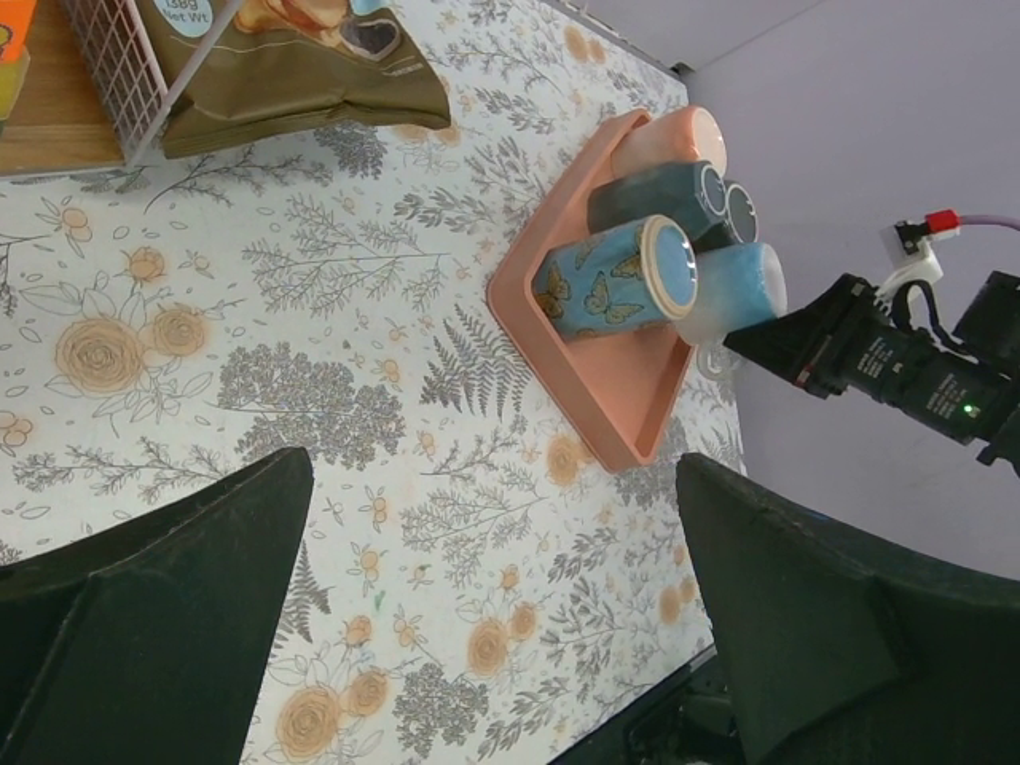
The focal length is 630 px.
Hey, how wide's the mug at pixel (x=625, y=279)? Roughly is fine. Use a full sentence.
Answer: To grasp the mug at pixel (x=625, y=279), the gripper must open about 8 centimetres.
Estimate depth: the mug at pixel (x=625, y=279). Roughly is fine. Use a full sentence.
Answer: The mug at pixel (x=625, y=279) sits 47 centimetres from the camera.
what length is the mug at pixel (x=625, y=279)
Roughly is fine. Use a full sentence.
Answer: The longest visible dimension of the mug at pixel (x=625, y=279) is 13 centimetres.
